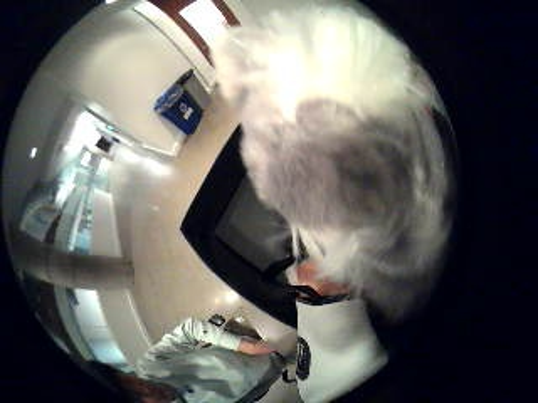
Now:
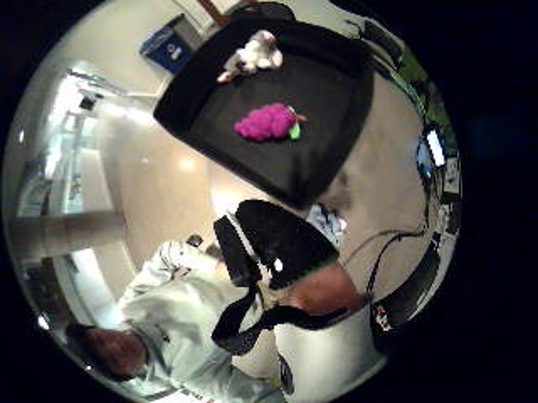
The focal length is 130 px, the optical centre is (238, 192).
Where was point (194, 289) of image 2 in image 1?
[216, 359]
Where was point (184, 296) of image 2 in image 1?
[207, 363]
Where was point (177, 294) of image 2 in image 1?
[200, 362]
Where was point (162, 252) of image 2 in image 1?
[184, 328]
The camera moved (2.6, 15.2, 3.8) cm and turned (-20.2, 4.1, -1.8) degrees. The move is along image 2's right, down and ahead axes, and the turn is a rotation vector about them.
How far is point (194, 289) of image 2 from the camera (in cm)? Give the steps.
Same point in image 1: (216, 359)
Lens distortion: too large to triangulate
Depth by eye ≈ 35.3 cm
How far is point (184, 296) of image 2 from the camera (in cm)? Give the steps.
Same point in image 1: (207, 363)
Lens distortion: too large to triangulate
Depth by eye ≈ 32.9 cm
